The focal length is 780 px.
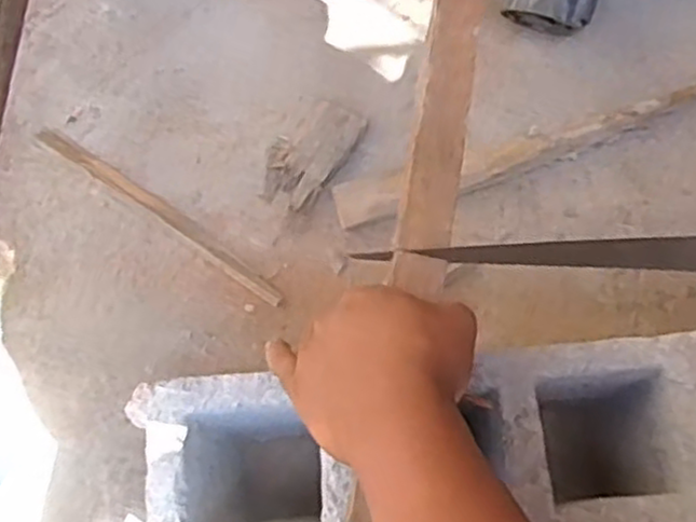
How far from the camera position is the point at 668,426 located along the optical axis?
49.3 centimetres

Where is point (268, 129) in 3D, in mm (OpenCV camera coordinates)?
(-78, -128, 769)

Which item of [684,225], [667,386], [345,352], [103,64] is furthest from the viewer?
[103,64]

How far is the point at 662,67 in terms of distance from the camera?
2.501 ft

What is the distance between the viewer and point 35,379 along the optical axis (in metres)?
0.704

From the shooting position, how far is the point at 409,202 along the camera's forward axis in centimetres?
48.6

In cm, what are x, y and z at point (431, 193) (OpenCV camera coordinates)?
(5.2, -4.2, 48.9)

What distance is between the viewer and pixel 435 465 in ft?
1.105

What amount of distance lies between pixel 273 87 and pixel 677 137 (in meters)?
0.393

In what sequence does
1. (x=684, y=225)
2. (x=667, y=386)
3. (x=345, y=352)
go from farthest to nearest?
(x=684, y=225)
(x=667, y=386)
(x=345, y=352)

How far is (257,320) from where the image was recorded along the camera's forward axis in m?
0.704

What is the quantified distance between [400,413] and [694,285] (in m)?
0.437

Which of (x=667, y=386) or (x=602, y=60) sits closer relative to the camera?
(x=667, y=386)

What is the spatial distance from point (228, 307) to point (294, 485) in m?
0.166

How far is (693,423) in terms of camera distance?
1.553 ft

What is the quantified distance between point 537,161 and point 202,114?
32.8 cm

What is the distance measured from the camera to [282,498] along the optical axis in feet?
2.164

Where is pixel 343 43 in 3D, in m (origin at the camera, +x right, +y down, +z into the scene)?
(-0.004, -0.219, 0.792)

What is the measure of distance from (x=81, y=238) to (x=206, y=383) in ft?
1.009

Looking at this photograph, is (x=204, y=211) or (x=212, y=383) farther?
(x=204, y=211)

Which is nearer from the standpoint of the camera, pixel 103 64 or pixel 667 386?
pixel 667 386

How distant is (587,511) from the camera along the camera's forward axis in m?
0.462

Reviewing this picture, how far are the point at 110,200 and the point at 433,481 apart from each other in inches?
20.42
